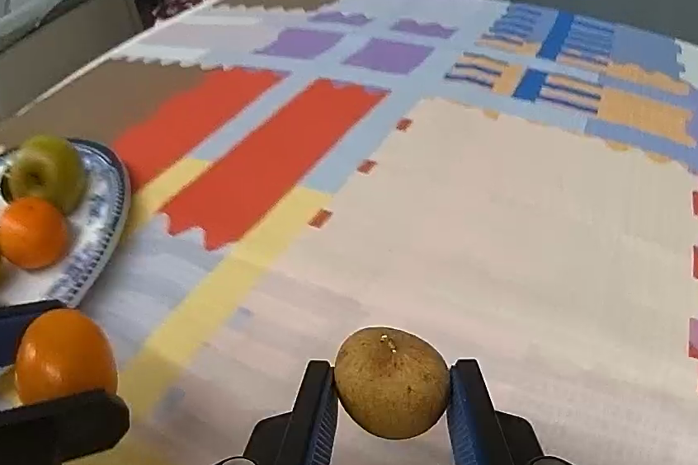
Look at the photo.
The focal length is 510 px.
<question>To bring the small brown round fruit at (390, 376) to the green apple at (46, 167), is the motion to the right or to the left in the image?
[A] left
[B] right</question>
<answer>A</answer>
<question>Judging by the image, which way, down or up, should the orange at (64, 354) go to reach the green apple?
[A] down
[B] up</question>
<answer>B</answer>
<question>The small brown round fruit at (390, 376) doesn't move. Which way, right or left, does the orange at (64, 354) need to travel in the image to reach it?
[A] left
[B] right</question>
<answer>B</answer>
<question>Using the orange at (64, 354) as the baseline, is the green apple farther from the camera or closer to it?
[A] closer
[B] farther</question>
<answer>B</answer>
